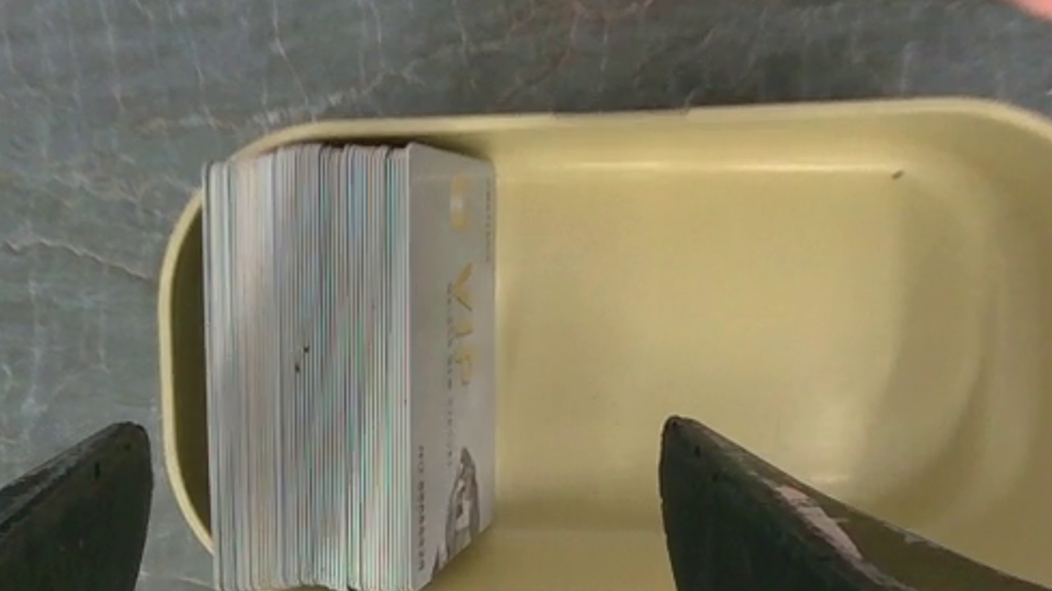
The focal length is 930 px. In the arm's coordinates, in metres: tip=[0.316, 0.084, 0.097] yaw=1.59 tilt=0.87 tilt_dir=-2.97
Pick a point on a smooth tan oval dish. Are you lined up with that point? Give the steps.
Smooth tan oval dish: at (837, 278)
Going straight down, the gripper lands at: (429, 417)
Gap right in the image ~ 0.087 m
Gap up in the image ~ 0.026 m
Image right, in the arm's axes = (cos(yaw), sin(yaw)) = (cos(1.59), sin(1.59)) = (-0.019, 1.000)
Image up, in the arm's axes = (-sin(yaw), cos(yaw)) = (-1.000, -0.019)
Move = gap right * image right + gap up * image up = 0.087 * (-0.019, 1.000) + 0.026 * (-1.000, -0.019) = (-0.028, 0.087) m
New position = tip + move = (0.316, 0.084) + (-0.028, 0.087) = (0.288, 0.171) m
Length of the move = sqrt((-0.028)**2 + 0.087**2) = 0.091 m
Lined up (within 0.02 m)? 0.091 >= 0.02, so no
